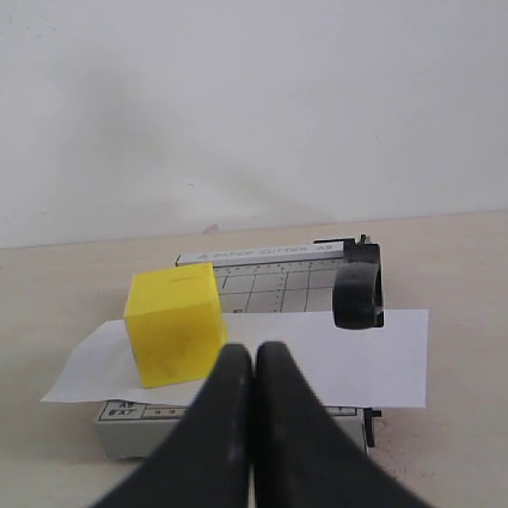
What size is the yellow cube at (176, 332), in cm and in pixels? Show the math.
Physical size ≈ 8.1 cm
Endpoints: (165, 270), (185, 380)
Apparent size = √((185 − 165)² + (380 − 270)²) = 112 px
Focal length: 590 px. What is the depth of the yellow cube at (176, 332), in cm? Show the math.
Distance from the camera = focal length × physical size ÷ apparent size = 590 × 8.1 ÷ 112 = 42.7 cm
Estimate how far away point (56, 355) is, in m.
0.55
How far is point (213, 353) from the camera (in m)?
0.41
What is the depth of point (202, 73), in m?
0.64
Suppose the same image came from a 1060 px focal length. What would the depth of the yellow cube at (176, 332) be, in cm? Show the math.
Distance from the camera = focal length × physical size ÷ apparent size = 1060 × 8.1 ÷ 112 = 76.7 cm
